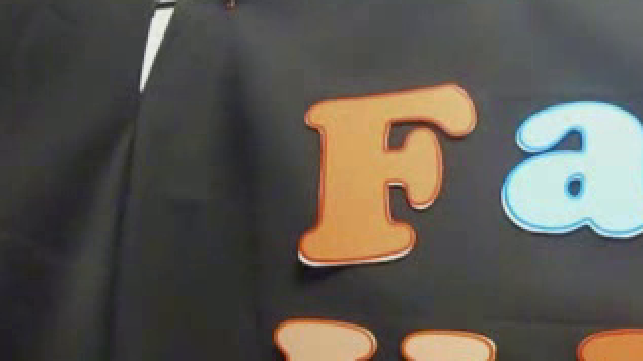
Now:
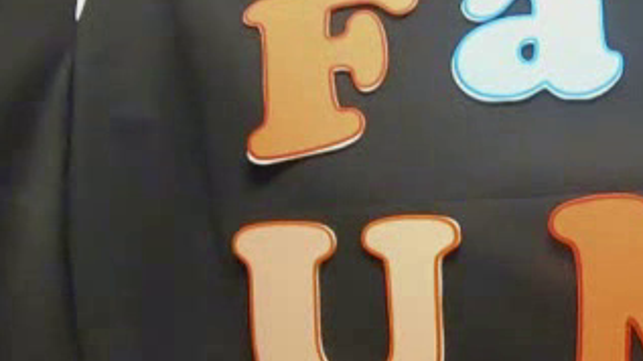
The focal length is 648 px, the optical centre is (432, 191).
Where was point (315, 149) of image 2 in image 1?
[365, 257]
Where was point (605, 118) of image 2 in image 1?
[639, 257]
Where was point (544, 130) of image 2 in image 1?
[582, 264]
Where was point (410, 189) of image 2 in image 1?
[451, 305]
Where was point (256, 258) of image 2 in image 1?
[296, 351]
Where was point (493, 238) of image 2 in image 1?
[525, 359]
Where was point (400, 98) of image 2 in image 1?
[450, 218]
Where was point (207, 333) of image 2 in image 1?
out of view
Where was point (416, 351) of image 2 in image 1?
out of view
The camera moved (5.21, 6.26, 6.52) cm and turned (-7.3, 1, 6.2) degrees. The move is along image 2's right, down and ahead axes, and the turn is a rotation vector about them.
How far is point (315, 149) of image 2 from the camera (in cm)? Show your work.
In image 1: (365, 257)
Lens distortion: too large to triangulate
Depth by eye: about 86.7 cm
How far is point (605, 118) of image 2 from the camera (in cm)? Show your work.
In image 1: (639, 257)
Lens distortion: too large to triangulate
Depth by eye: about 77.3 cm
